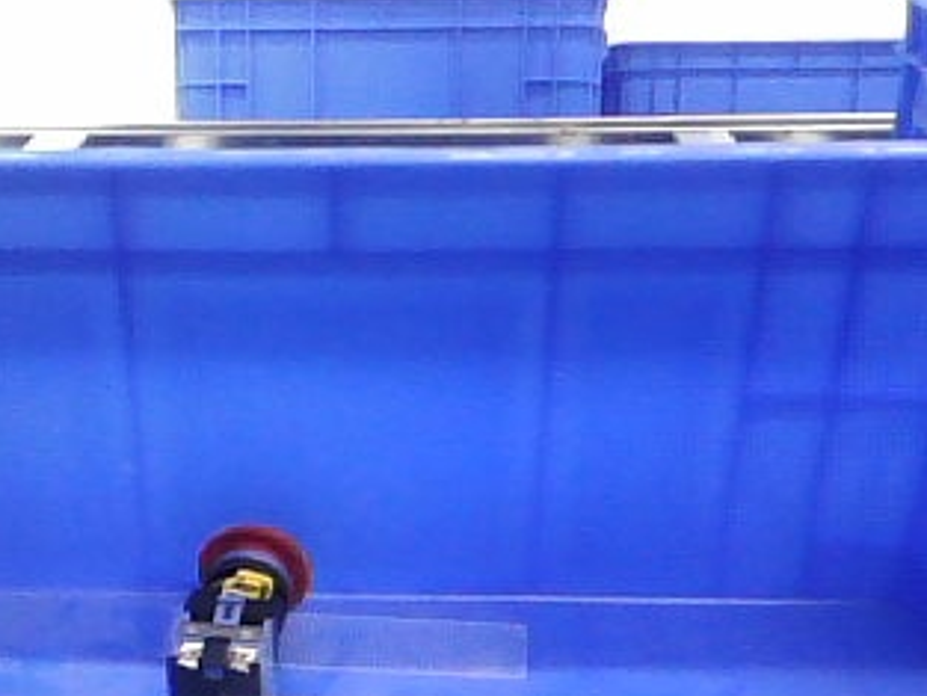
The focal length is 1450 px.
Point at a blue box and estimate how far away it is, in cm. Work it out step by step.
Pixel: (256, 57)
Edge pixels: (179, 58), (602, 54)
Span in the image = √((602 − 179)² + (58 − 54)²) = 423 px
Actual span ≈ 41.7 cm
Distance from the camera = focal length × actual span ÷ span in the image = 1450 × 41.7 ÷ 423 = 142.9 cm
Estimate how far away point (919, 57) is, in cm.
69.1
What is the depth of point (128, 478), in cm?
50.7
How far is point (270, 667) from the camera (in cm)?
47.3
